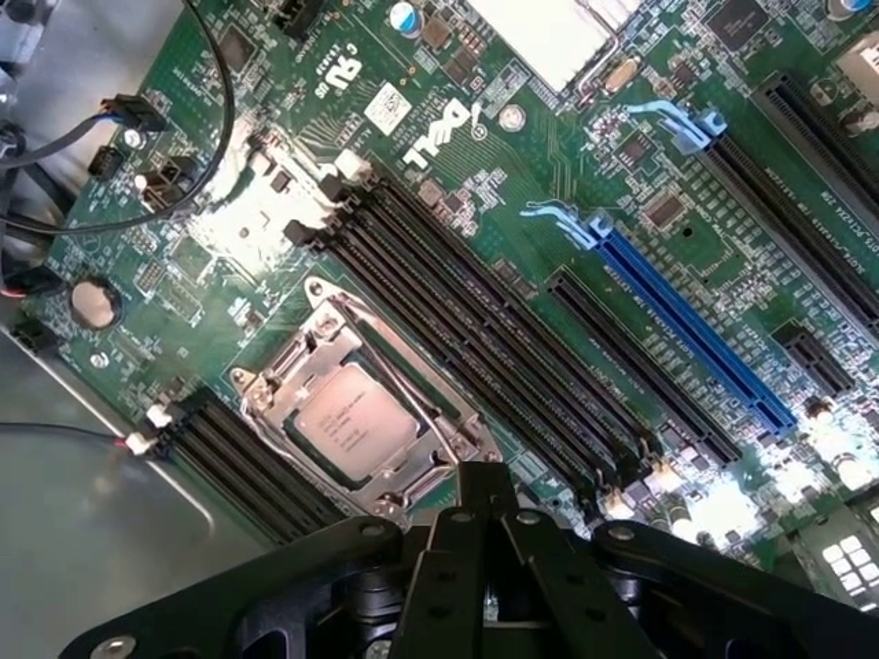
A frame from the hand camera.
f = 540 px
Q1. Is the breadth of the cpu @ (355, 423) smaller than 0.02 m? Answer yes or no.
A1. No

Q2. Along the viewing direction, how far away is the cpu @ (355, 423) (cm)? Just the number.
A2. 21.3

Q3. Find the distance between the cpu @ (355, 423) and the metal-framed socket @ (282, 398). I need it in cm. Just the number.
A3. 3.2

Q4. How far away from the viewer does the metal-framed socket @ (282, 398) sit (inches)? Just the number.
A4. 8.6

